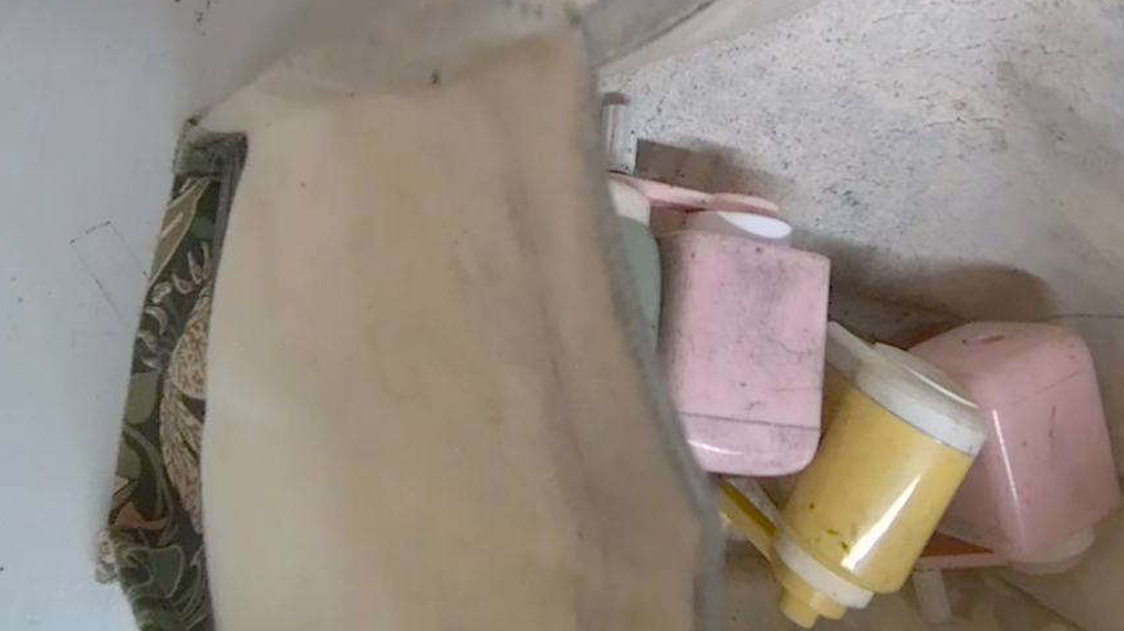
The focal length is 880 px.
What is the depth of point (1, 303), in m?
0.249
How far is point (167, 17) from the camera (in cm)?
26.9
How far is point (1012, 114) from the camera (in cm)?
27.2
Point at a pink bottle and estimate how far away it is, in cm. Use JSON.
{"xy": [1030, 505], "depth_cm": 29.5}
